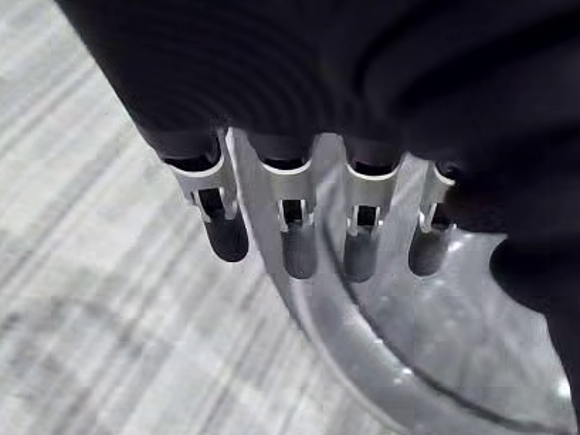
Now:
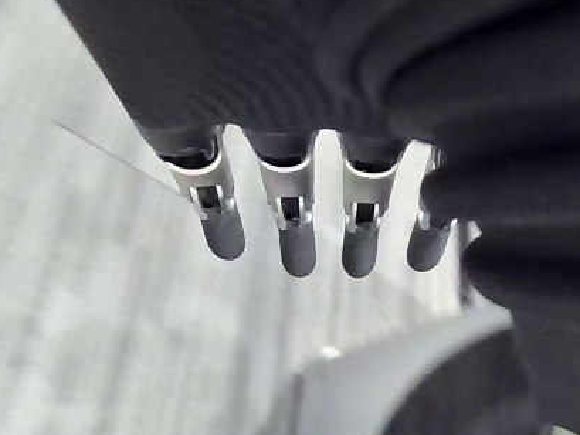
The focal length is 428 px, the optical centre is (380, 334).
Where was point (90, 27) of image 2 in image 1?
on the gripper
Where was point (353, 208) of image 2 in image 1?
on the gripper
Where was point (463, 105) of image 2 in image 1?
on the gripper
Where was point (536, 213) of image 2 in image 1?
on the gripper
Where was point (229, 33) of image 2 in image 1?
on the gripper
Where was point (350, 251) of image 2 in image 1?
on the gripper
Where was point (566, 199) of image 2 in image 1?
on the gripper
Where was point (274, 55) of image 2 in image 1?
on the gripper
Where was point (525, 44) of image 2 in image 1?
on the gripper
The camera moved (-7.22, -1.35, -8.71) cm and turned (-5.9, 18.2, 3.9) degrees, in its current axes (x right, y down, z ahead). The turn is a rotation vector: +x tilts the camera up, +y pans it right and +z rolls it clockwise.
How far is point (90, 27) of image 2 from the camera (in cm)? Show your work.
In image 1: it moves with the camera, so can't triangulate
Depth by eye ≈ 5.6 cm
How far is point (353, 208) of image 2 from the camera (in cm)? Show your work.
In image 1: it moves with the camera, so can't triangulate
Depth by eye ≈ 17.9 cm
